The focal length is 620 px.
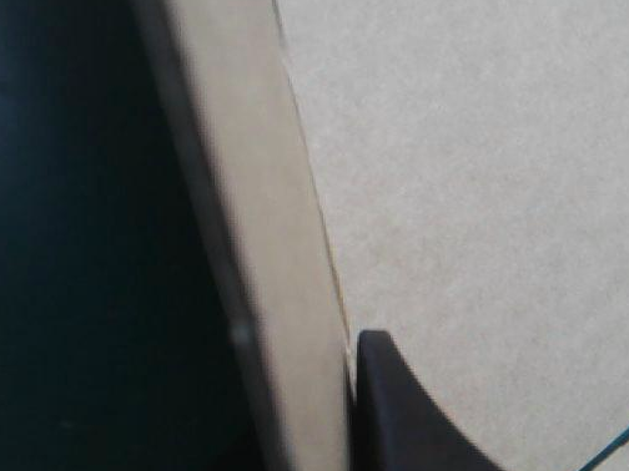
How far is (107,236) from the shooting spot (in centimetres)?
14.7

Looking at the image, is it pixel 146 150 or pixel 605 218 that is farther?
pixel 605 218

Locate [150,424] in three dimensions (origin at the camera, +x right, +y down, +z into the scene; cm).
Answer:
(-4.0, 4.7, 15.7)

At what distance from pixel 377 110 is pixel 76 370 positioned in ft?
0.336

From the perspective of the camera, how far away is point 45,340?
0.473 feet

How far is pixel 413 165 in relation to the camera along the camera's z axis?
0.181 m

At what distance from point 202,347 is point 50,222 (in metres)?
0.047

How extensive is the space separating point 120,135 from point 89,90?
0.012m

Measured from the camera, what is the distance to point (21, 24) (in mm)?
134

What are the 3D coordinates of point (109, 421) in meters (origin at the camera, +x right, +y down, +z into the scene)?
(-0.049, 0.044, 0.152)

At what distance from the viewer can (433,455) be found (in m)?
0.076

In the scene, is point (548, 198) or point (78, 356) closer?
point (78, 356)

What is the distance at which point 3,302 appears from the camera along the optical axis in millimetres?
140

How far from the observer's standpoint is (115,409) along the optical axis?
0.153 meters

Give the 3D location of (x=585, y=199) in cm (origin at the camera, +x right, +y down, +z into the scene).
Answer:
(9.5, -1.3, 21.4)

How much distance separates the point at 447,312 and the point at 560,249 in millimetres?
51

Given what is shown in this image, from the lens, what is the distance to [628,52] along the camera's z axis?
215mm

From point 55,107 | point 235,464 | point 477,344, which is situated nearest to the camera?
point 235,464

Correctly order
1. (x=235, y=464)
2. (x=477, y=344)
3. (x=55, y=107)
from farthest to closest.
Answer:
(x=477, y=344) → (x=55, y=107) → (x=235, y=464)

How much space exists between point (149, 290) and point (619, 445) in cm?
18.9

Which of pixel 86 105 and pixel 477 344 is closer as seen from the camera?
pixel 86 105

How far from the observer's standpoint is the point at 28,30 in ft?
0.443
